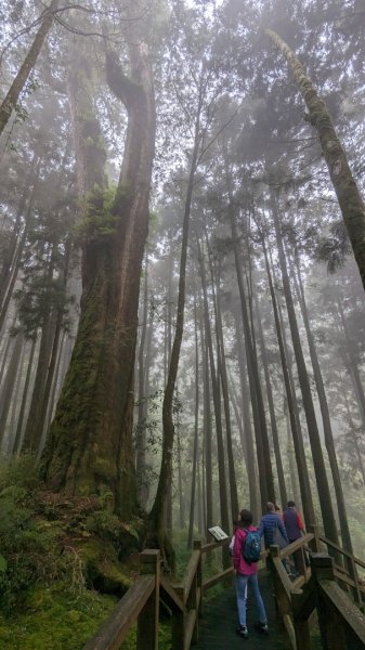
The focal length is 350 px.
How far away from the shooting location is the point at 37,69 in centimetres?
1436

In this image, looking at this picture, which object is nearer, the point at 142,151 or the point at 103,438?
the point at 103,438

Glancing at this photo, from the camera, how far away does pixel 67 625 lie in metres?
3.47

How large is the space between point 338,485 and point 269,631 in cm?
889

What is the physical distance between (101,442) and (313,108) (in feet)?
21.6

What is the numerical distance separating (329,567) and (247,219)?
42.1 ft

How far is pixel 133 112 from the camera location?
444 inches

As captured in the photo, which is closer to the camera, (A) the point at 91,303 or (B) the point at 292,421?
(A) the point at 91,303

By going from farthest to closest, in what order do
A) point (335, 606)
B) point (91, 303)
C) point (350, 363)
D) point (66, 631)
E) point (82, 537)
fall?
point (350, 363) → point (91, 303) → point (82, 537) → point (66, 631) → point (335, 606)

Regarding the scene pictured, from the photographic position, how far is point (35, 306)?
435 inches

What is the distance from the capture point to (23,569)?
3744mm

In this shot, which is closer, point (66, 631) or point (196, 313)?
point (66, 631)

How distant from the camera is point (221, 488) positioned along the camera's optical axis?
35.2 feet

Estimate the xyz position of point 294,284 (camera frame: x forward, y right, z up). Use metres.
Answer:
(17.61, 5.54, 2.02)

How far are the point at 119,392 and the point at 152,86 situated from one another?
10546 millimetres

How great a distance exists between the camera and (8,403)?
13.9 meters

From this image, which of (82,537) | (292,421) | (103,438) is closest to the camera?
(82,537)

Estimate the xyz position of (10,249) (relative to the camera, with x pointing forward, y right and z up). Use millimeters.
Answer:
(12578, -6110, 2671)

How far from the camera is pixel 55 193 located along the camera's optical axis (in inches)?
566

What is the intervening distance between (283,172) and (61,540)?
11.1 metres

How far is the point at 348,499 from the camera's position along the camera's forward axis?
32375 millimetres

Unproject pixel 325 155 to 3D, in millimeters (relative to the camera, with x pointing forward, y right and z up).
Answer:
(5094, 2054, 2435)

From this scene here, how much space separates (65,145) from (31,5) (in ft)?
16.9
